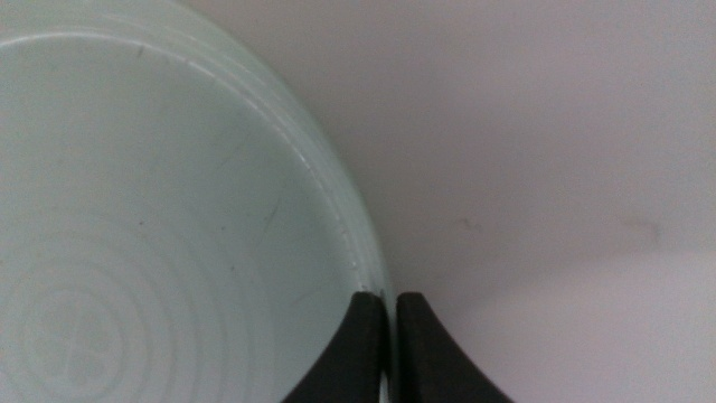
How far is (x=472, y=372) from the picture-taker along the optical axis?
0.083m

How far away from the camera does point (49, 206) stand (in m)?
0.133

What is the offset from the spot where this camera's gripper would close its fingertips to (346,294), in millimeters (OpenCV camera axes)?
(-10, -7, 10)

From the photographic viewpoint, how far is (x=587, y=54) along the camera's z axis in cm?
12.2

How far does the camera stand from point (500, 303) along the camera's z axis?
0.132 m

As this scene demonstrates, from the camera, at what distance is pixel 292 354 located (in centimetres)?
13.1

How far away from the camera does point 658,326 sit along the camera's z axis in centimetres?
12.7

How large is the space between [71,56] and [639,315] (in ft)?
0.522

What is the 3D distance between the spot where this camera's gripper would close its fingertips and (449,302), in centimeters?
2.3

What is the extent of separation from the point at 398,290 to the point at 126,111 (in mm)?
83

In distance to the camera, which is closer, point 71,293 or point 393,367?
point 393,367

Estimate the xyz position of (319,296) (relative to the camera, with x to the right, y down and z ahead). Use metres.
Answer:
(-0.010, 0.024, 0.129)

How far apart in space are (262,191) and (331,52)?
0.129 feet

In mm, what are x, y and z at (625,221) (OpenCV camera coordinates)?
(65, 5, 124)

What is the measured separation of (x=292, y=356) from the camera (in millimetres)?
132

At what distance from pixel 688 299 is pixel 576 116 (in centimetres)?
5.3

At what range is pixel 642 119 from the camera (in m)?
0.121

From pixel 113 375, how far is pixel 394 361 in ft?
0.257

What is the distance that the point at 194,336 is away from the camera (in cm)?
13.4

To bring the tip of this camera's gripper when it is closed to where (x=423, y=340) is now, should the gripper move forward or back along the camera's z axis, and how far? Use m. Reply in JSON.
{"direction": "back", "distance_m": 0.026}

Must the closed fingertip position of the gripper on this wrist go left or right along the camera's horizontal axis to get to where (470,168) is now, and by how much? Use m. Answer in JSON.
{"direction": "right", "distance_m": 0.022}

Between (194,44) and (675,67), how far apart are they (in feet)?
0.387

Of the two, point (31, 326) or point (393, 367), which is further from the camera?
point (31, 326)

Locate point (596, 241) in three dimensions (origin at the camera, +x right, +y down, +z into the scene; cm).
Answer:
(5.9, 1.0, 12.5)
